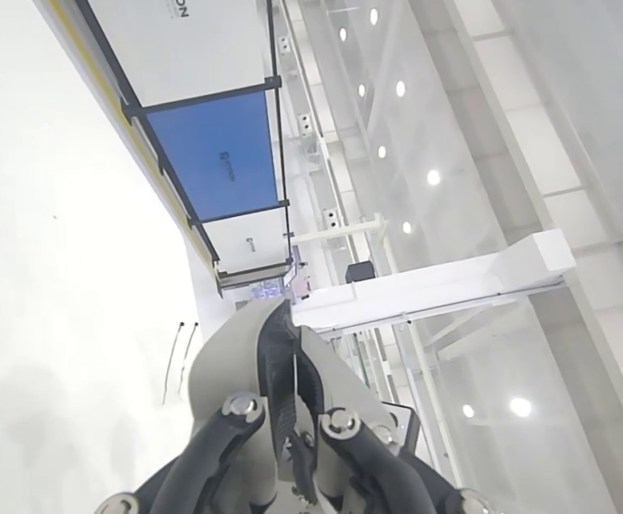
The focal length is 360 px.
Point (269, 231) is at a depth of 299.7 cm.
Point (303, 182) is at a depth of 487.3 cm.
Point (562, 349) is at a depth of 298.1 cm.
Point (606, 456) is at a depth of 266.2 cm.
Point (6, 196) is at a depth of 22.8 cm.
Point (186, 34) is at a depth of 163.5 cm.
